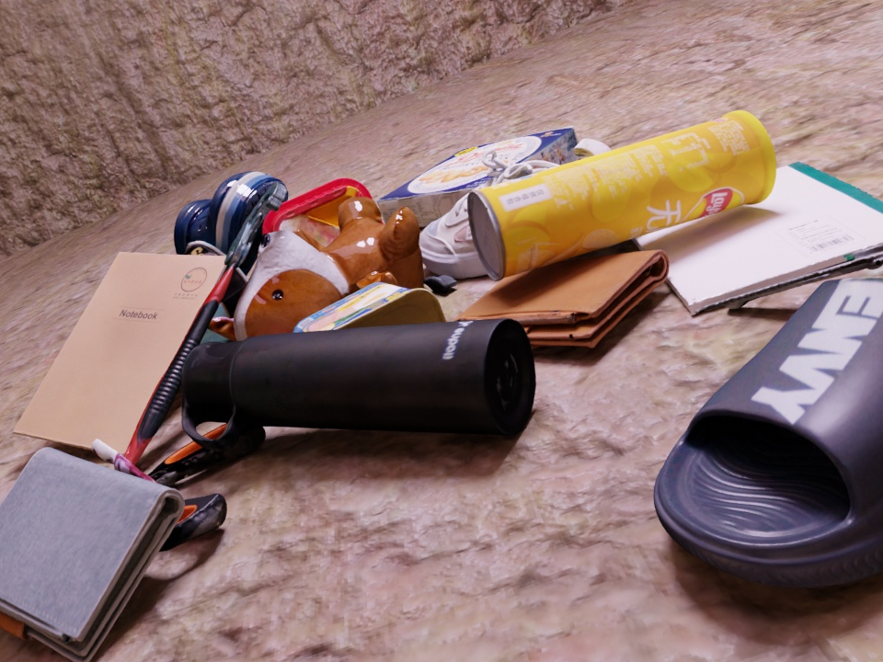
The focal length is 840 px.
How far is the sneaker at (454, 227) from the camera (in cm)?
75.1
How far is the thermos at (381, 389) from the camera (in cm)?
54.4
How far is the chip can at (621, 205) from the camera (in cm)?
62.1
